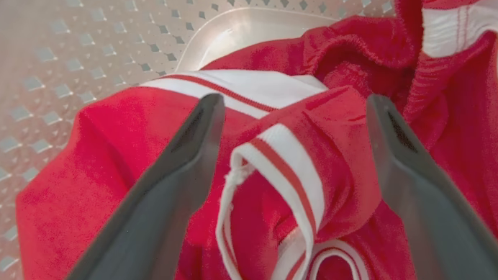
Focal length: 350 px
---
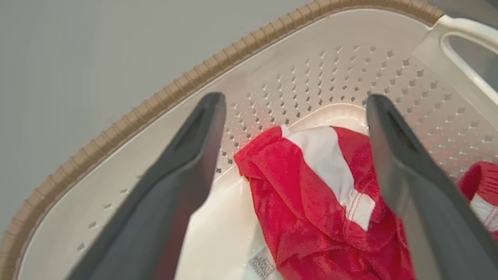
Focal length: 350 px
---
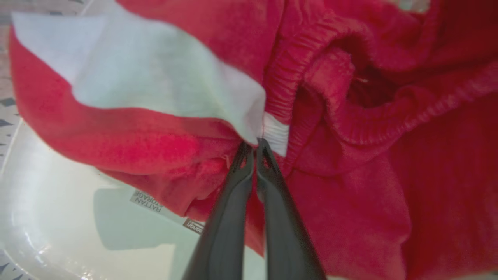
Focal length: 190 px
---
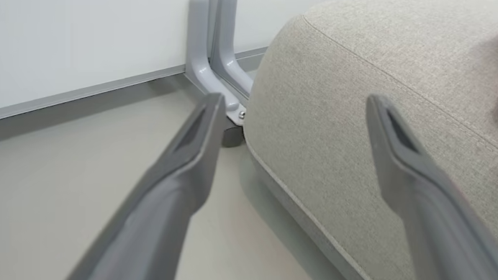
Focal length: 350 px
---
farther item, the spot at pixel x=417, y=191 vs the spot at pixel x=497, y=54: spot at pixel x=497, y=54
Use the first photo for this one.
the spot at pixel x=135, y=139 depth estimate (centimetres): 15.1
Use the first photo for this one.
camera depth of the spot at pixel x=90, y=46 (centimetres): 15.8
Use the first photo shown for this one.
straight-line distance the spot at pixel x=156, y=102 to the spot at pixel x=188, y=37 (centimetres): 8.3
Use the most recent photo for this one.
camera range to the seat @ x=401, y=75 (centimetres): 34.0
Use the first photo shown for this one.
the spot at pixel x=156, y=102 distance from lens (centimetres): 14.8
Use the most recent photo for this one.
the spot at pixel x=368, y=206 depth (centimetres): 37.1
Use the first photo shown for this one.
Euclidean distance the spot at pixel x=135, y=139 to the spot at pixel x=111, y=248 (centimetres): 8.9
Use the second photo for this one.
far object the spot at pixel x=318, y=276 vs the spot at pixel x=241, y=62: spot at pixel x=318, y=276
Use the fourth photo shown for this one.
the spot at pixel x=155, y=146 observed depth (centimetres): 66.3
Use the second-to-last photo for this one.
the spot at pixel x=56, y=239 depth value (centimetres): 11.9
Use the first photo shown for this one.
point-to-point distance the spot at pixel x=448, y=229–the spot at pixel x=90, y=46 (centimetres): 15.3
